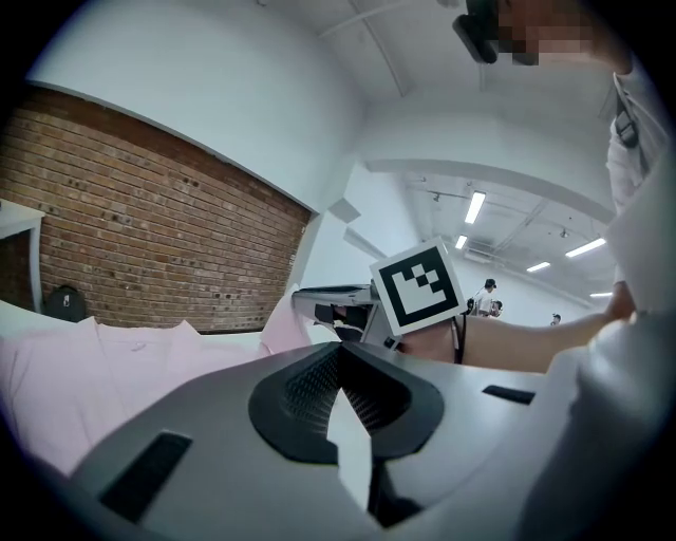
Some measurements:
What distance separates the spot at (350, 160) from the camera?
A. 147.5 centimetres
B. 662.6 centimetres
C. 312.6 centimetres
A.
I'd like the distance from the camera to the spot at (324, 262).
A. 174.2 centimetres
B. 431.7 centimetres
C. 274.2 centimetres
A.
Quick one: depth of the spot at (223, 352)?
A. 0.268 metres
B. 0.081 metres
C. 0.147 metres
A.
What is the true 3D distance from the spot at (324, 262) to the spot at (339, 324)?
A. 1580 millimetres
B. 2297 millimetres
A.
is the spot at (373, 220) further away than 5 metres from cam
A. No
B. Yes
A.
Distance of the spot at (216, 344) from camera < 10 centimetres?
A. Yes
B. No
B.
